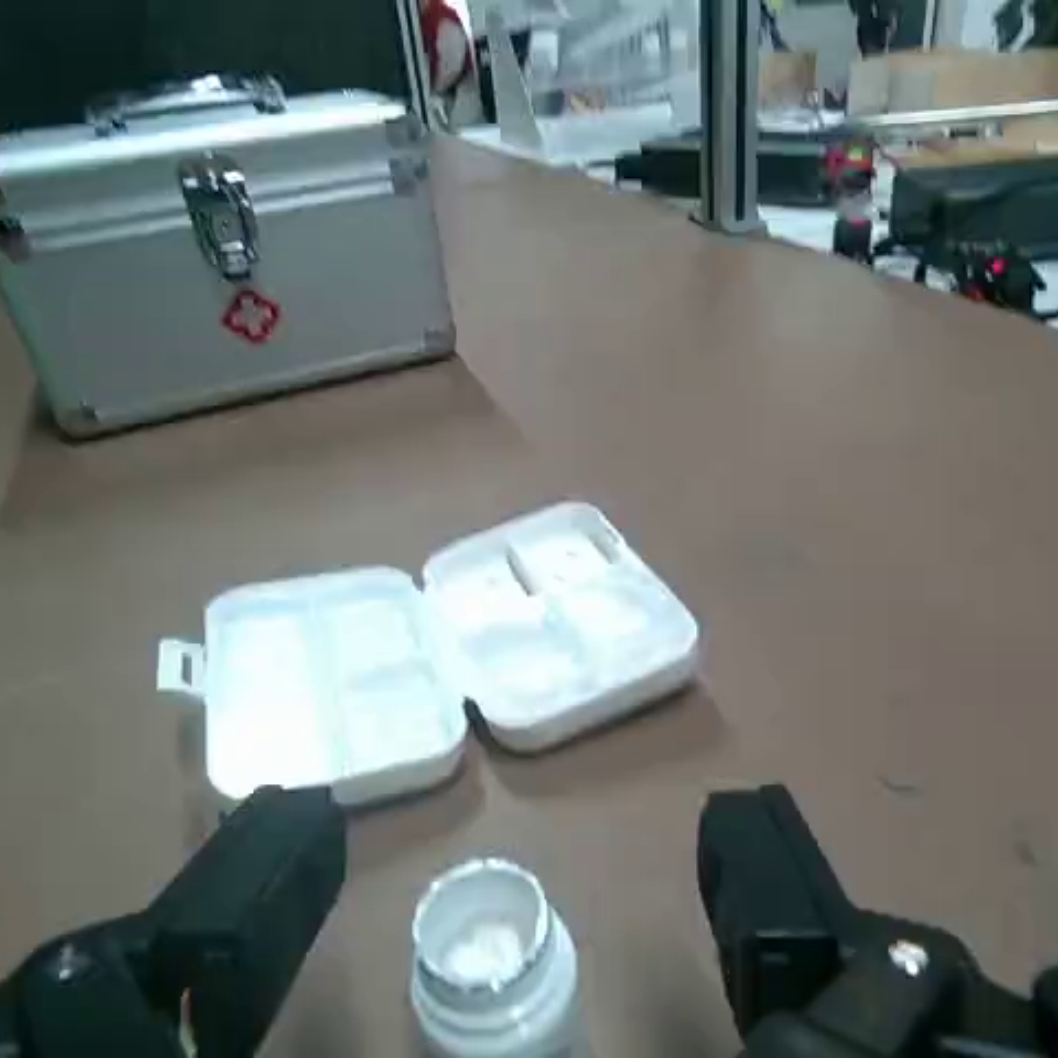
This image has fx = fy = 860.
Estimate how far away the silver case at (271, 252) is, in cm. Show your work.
Physical size ~ 24.0 cm
Edges: (3, 292), (435, 229)
Size in pixels = sqrt((435 - 3)**2 + (292 - 229)**2) = 437 px
Depth = focal length * physical size / size in pixels = 860 * 24.0 / 437 = 47.2 cm
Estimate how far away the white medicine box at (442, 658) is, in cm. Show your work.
Physical size ~ 15.3 cm
Edges: (205, 720), (676, 598)
Size in pixels = sqrt((676 - 205)**2 + (720 - 598)**2) = 487 px
Depth = focal length * physical size / size in pixels = 860 * 15.3 / 487 = 27.0 cm
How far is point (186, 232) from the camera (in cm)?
47.4
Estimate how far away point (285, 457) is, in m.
0.470
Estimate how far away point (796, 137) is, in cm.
92.0
